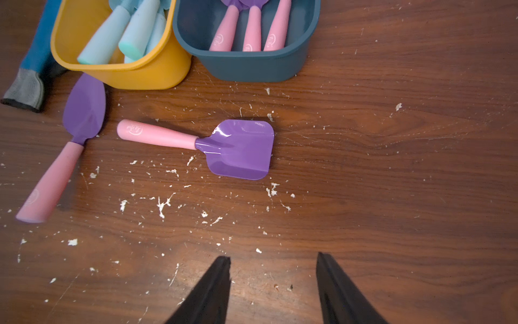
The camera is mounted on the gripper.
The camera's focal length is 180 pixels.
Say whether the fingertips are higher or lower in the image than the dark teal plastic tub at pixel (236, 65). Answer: The fingertips are lower in the image.
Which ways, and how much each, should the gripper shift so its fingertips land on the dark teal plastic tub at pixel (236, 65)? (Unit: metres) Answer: Travel 0.037 m left, 0.088 m up and 0.170 m forward.
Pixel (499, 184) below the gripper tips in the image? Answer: No.
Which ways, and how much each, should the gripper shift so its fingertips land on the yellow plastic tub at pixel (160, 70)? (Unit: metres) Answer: Travel 0.136 m left, 0.083 m up and 0.188 m forward.
